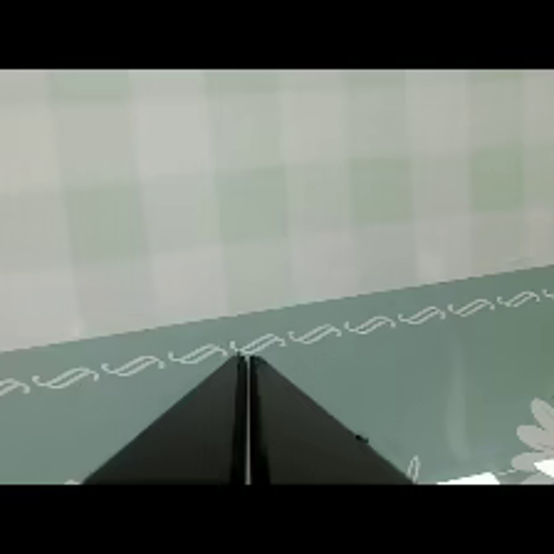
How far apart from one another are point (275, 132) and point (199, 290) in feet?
0.308

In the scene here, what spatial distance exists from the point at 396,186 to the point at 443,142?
3.9 cm

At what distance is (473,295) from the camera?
0.366 metres

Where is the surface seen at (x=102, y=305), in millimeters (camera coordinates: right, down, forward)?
(-80, 10, 306)

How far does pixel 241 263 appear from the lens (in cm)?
32.3

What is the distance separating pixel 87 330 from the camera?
0.306 m

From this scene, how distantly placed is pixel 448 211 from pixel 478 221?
22 millimetres

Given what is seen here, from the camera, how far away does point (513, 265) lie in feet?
1.219

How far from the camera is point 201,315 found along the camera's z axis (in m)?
0.321

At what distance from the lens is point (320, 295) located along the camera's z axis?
0.339 m

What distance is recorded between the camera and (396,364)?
0.358m

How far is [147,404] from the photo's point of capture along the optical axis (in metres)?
0.319

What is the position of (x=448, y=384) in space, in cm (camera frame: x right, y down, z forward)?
(11.9, 6.1, 37.0)

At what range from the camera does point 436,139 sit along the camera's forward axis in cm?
34.4

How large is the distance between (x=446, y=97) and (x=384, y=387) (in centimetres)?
17.3

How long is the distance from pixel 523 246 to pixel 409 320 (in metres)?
0.089

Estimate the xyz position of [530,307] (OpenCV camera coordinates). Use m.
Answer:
(0.174, 0.014, 0.379)

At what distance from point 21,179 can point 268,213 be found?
126mm
